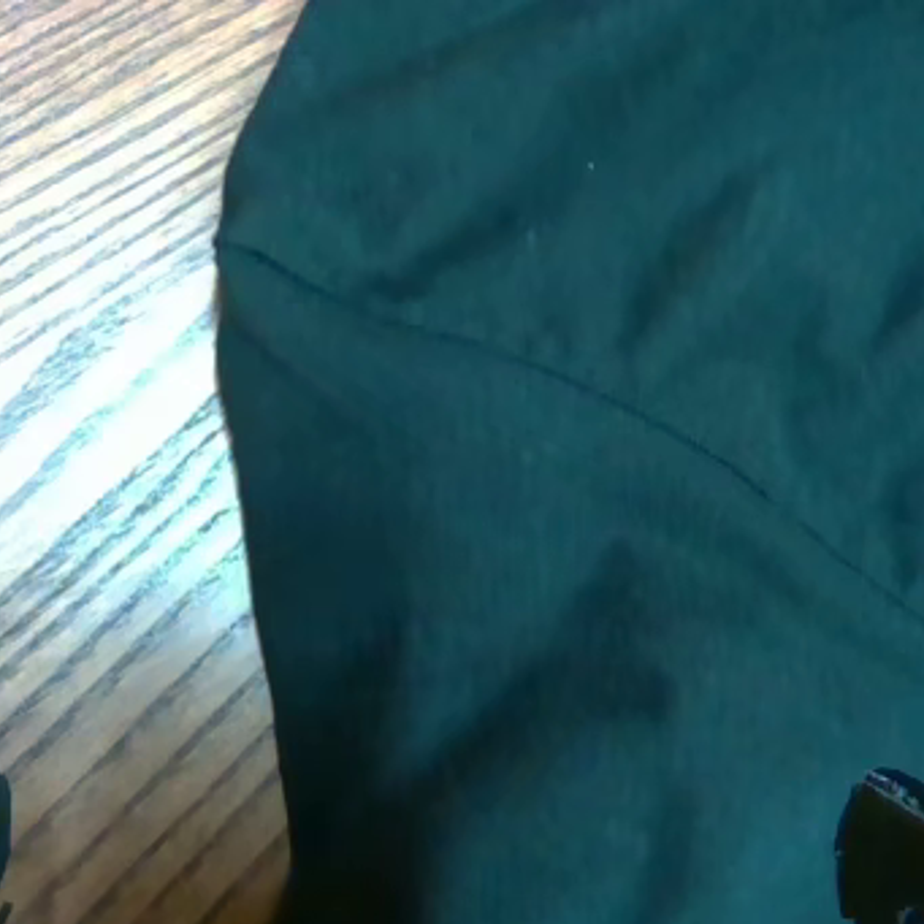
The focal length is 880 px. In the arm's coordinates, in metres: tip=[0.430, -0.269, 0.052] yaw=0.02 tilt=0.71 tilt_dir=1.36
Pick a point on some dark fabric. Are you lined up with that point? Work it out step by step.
Dark fabric: at (757, 340)
Spot straight below the gripper: (359, 765)
Error right in the picture ≈ 0.081 m
Error up in the picture ≈ 0.084 m
Picture right, in the arm's axes = (cos(yaw), sin(yaw)) = (cos(0.02), sin(0.02)) = (1.000, 0.020)
Picture up, in the arm's axes = (-sin(yaw), cos(yaw)) = (-0.020, 1.000)
Move = error right · picture right + error up · picture up = 0.081 · (1.000, 0.020) + 0.084 · (-0.020, 1.000) = (0.079, 0.086) m
Goal = tip + move = (0.430, -0.269) + (0.079, 0.086) = (0.509, -0.183) m
Length of the move = √(0.079² + 0.086²) = 0.117 m
Lined up (within 0.02 m)? 0.117 ≥ 0.02, so no
